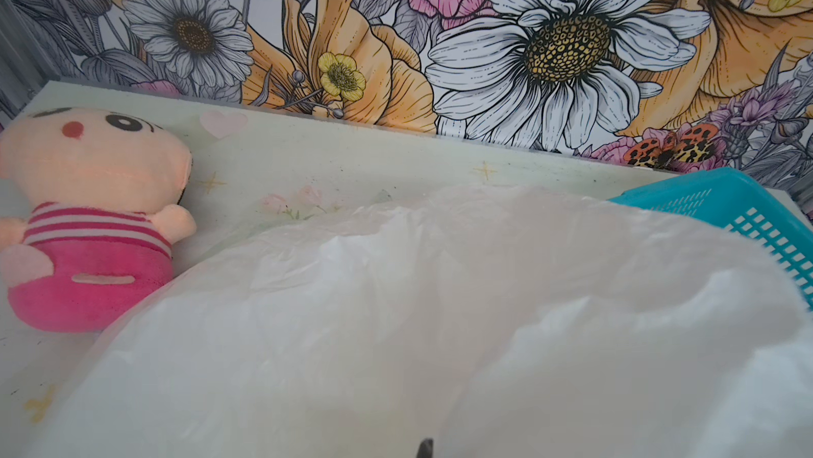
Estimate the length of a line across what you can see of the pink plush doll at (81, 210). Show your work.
Actual size ≈ 16.5 cm
Endpoints: (56, 331), (103, 111)
Size in the image = √((103 − 56)² + (331 − 111)²) = 225 px
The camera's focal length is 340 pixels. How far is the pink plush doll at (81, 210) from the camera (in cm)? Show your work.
Depth = focal length × actual size / size in the image = 340 × 16.5 / 225 = 24.9 cm
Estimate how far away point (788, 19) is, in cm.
42.2
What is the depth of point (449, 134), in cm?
52.7
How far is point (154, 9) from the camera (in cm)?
37.6
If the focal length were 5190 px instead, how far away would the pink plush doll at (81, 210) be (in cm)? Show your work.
Depth = focal length × actual size / size in the image = 5190 × 16.5 / 225 = 380.6 cm
